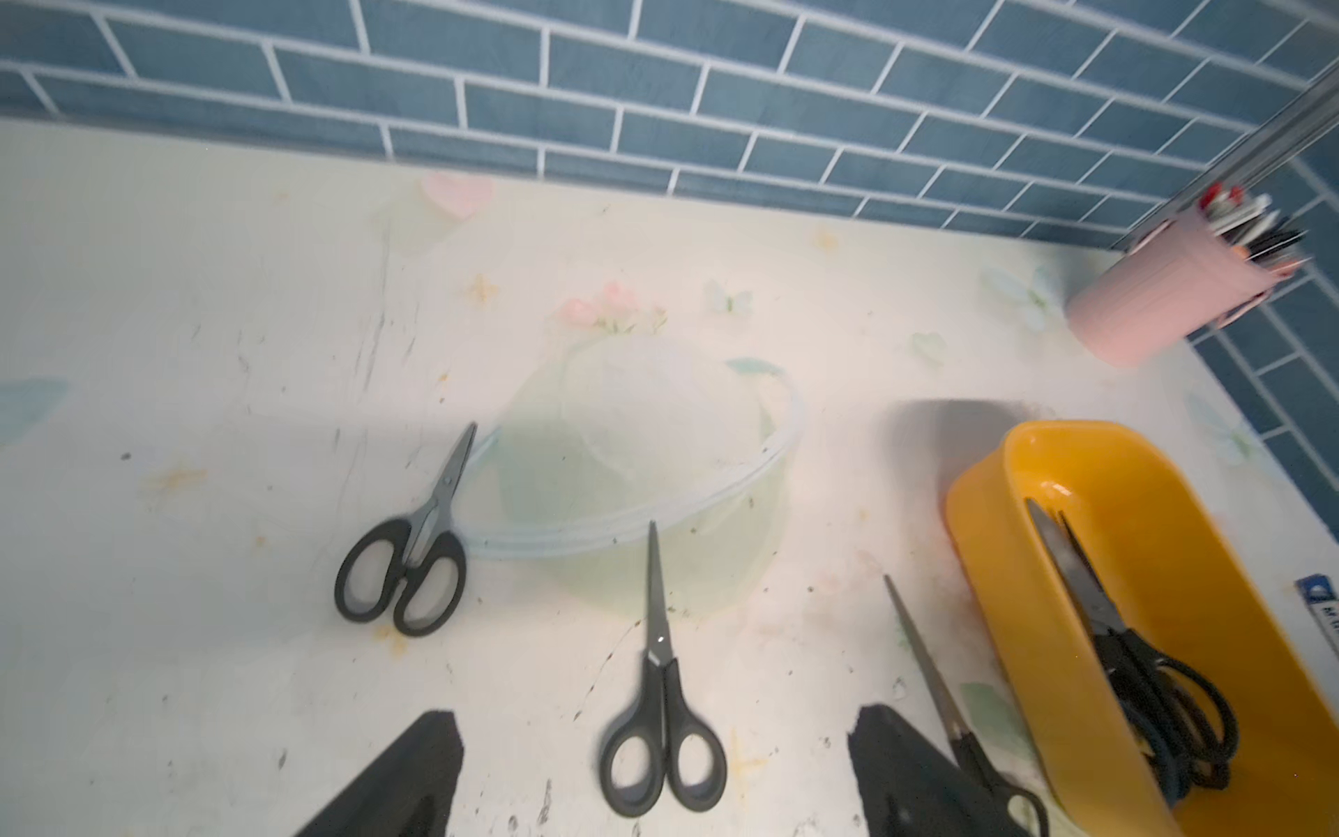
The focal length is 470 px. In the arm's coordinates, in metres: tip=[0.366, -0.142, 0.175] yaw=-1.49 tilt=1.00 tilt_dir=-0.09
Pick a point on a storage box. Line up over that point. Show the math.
Storage box: pixel (1015, 616)
Where the gripper would land: (569, 718)
Error right in the image ~ 0.262 m
Error up in the image ~ 0.051 m
Image right, in the arm's axes = (cos(yaw), sin(yaw)) = (cos(-1.49), sin(-1.49)) = (0.081, -0.997)
Image up, in the arm's axes = (-sin(yaw), cos(yaw)) = (0.997, 0.081)
Move = error right * image right + error up * image up = 0.262 * (0.081, -0.997) + 0.051 * (0.997, 0.081) = (0.072, -0.257) m
Target = tip + move = (0.366, -0.142) + (0.072, -0.257) = (0.438, -0.399) m
Length of the move = sqrt(0.072**2 + (-0.257)**2) = 0.267 m
Lined up to begin with (within 0.02 m)? 0.267 >= 0.02, so no
